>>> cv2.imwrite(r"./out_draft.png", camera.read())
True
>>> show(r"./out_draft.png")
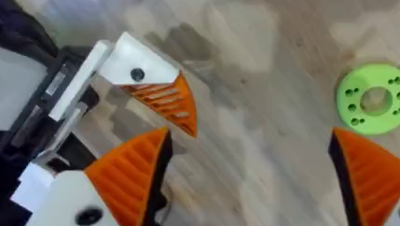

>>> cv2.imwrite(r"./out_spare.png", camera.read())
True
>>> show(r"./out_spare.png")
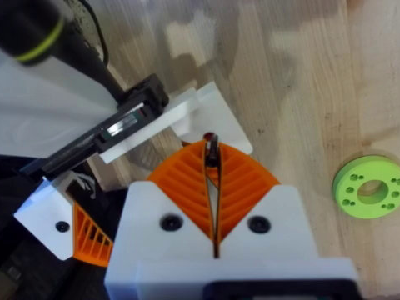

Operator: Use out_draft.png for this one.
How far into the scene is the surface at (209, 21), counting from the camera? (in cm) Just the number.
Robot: 42.5
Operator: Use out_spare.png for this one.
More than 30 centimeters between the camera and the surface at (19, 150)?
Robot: nope
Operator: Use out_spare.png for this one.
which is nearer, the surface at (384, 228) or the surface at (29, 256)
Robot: surface at (384, 228)
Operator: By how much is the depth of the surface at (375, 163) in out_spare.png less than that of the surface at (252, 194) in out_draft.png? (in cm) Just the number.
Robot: 12.0
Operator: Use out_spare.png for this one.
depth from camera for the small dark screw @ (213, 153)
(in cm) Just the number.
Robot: 17.2
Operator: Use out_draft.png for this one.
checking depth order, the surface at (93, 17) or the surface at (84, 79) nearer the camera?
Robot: surface at (84, 79)
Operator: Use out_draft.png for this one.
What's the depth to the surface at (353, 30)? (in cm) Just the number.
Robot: 39.1
